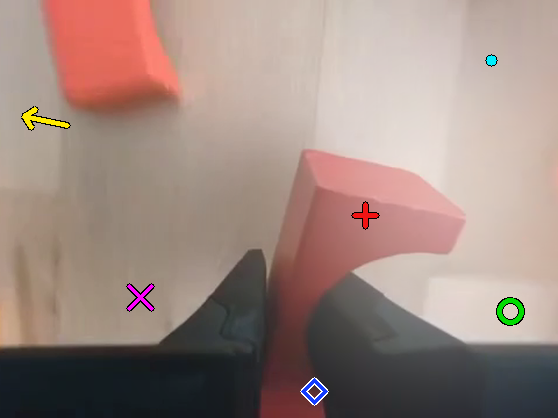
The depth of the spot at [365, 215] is 7.1 centimetres.
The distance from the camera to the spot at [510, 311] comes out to 14.7 centimetres.
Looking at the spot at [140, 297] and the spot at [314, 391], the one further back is the spot at [140, 297].
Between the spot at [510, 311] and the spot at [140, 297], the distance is 13.9 centimetres.
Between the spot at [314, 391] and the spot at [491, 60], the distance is 12.4 centimetres.
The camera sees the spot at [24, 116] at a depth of 13.3 centimetres.
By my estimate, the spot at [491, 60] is 13.7 centimetres from the camera.
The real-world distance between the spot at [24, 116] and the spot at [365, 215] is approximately 13.3 centimetres.
